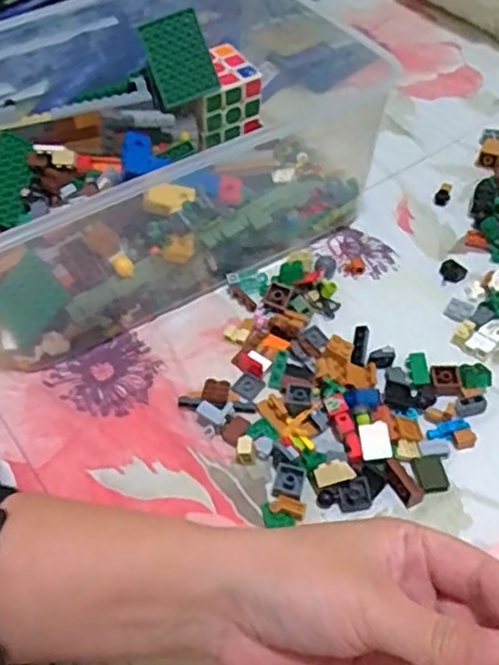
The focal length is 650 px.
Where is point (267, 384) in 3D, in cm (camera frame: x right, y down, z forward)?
(1.1, 3.2, 40.7)

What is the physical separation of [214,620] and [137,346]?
0.214 meters

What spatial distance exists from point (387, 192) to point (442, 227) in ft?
0.187

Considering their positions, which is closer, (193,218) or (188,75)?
(193,218)

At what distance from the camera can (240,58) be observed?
546mm

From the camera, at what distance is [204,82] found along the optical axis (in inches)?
20.56

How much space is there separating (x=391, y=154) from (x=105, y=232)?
263mm

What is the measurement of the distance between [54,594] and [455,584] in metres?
0.157

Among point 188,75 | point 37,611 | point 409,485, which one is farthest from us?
point 188,75

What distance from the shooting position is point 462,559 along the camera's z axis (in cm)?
25.8

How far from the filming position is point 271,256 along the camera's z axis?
0.480 m

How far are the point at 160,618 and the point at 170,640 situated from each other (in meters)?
0.011

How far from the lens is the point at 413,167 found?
21.70 inches

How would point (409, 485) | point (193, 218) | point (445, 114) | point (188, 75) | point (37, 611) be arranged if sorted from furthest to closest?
point (445, 114)
point (188, 75)
point (193, 218)
point (409, 485)
point (37, 611)

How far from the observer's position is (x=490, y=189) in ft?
1.706

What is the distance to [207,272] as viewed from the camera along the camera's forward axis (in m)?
0.447

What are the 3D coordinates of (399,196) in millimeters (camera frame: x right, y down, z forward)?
(120, -109, 532)

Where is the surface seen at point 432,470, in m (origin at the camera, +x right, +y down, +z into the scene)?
(0.102, 0.077, 0.367)

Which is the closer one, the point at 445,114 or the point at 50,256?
the point at 50,256

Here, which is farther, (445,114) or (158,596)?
(445,114)

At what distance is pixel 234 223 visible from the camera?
465mm

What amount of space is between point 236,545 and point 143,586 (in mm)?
41

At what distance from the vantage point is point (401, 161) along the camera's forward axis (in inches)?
21.82
